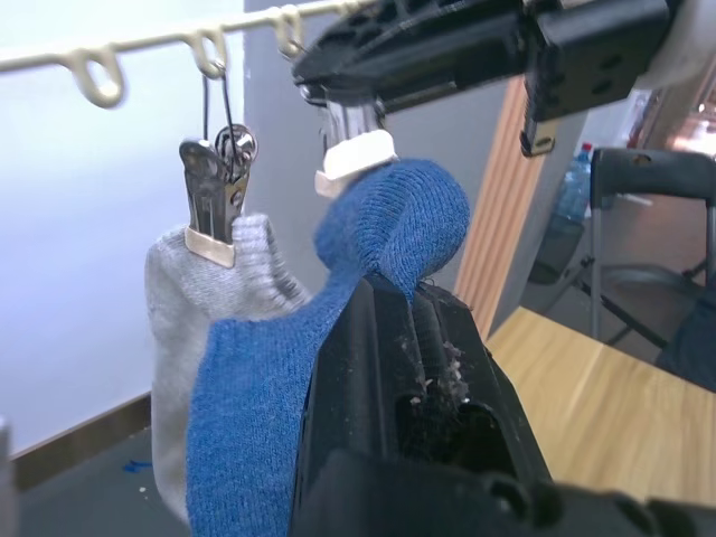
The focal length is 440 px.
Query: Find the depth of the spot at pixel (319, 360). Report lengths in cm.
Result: 7.6cm
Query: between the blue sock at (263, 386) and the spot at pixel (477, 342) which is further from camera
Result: the blue sock at (263, 386)
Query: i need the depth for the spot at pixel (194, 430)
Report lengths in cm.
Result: 9.3cm
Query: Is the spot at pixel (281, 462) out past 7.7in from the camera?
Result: no
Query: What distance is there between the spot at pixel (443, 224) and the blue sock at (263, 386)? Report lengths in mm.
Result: 55mm
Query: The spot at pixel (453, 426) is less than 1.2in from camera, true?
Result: no
